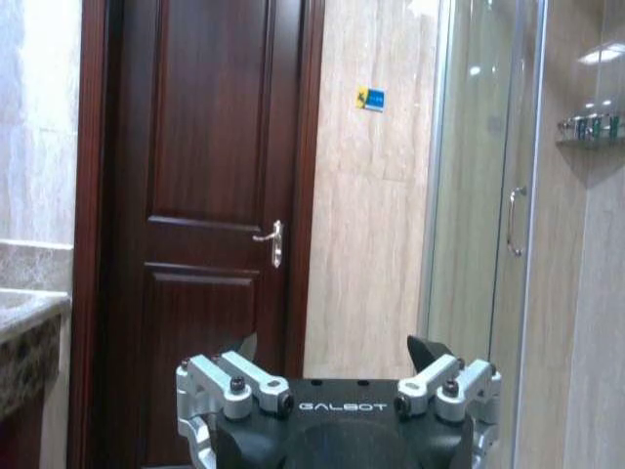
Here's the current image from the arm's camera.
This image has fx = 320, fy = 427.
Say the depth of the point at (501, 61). 107.3 centimeters, roughly.
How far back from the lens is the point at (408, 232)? 136.6 centimeters or so.
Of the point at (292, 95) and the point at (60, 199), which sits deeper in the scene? The point at (292, 95) is more distant.
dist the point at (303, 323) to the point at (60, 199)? Roughly 90.8 centimeters in a straight line.
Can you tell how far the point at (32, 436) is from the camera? Estimated at 103.4 centimeters.
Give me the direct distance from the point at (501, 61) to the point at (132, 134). Estimated: 134.6 centimeters.
